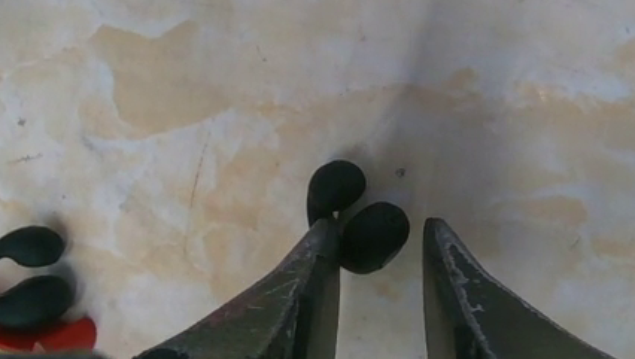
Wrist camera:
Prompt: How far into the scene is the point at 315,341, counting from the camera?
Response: 3.7 in

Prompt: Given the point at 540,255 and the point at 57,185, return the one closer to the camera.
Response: The point at 540,255

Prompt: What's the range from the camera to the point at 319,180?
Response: 6.0 in

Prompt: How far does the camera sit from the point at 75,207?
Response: 7.4 in

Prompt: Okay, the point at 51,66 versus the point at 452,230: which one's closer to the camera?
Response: The point at 452,230

